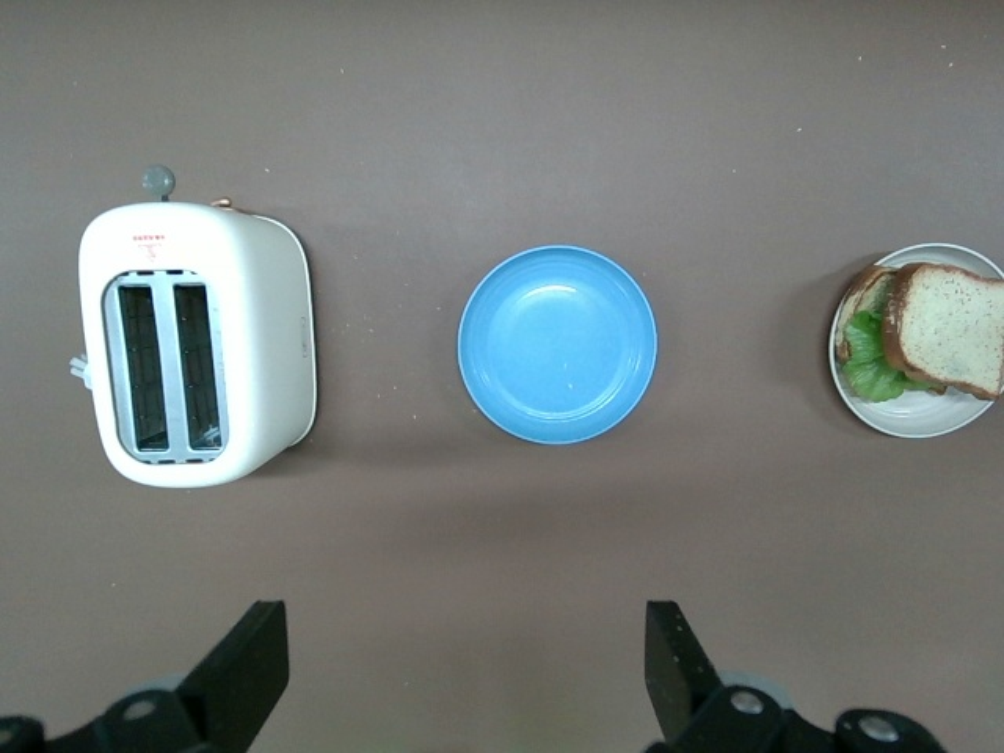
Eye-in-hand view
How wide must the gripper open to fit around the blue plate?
0.199 metres

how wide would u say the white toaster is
0.187 metres

